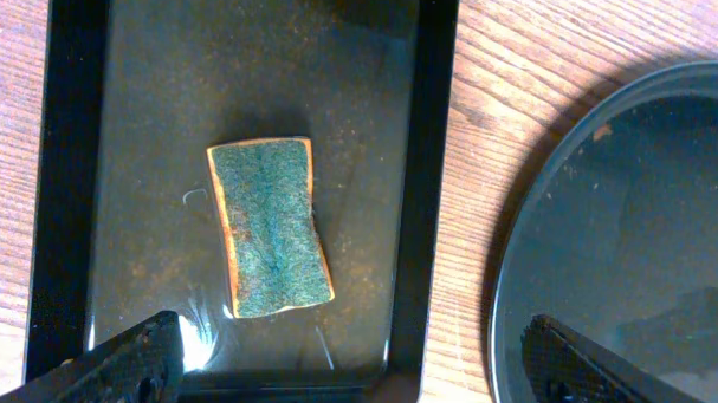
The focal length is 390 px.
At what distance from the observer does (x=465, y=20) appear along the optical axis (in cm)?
24.8

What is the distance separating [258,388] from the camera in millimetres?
228

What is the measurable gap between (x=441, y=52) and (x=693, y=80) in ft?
0.663

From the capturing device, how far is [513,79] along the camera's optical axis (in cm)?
25.8

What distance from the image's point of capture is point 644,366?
0.289 metres

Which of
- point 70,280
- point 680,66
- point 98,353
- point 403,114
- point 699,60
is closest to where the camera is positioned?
point 98,353

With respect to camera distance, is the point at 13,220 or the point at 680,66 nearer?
the point at 13,220

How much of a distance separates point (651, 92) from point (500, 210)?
0.139 metres

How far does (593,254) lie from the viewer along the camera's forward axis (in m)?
0.275

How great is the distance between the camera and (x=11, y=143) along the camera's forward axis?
0.194m

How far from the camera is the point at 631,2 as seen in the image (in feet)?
0.910

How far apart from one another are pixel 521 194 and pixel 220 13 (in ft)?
0.721

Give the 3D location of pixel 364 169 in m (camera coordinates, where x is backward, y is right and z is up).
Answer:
(-0.237, 0.003, 0.020)

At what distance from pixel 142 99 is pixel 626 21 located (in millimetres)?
329

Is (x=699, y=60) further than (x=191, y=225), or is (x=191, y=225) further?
(x=699, y=60)

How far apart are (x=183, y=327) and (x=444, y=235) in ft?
0.546

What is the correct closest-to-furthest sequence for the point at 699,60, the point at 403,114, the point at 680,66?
1. the point at 403,114
2. the point at 680,66
3. the point at 699,60

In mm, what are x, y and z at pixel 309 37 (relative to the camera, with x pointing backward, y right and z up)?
(-225, -30, 97)

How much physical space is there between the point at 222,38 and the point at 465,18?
6.00 inches

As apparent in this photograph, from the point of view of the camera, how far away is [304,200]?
0.201 meters

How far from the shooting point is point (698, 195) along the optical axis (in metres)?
0.293

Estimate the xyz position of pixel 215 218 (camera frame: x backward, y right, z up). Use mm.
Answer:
(-218, -82, -9)
